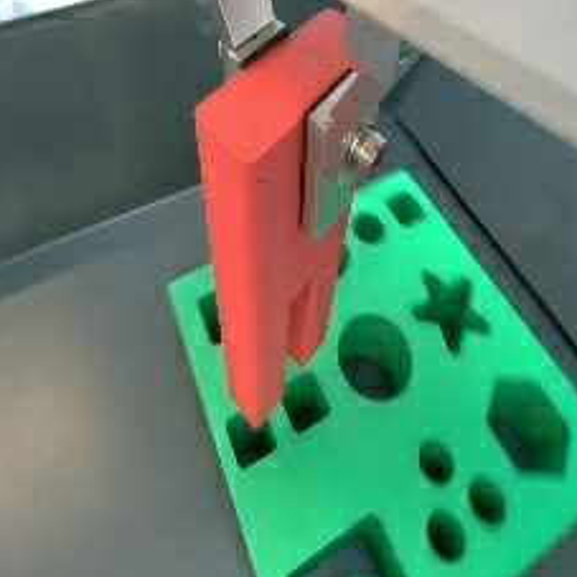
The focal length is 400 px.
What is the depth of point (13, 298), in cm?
36.5
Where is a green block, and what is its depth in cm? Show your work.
Pixel: (430, 425)
Edge pixels: (229, 489), (531, 338)
Apparent size = √((531 - 229)² + (489 - 338)²) = 338 px
Actual size ≈ 22.8 cm
Depth = focal length × actual size / apparent size = 400 × 22.8 / 338 = 27.0 cm
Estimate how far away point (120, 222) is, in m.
0.410
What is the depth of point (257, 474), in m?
0.243
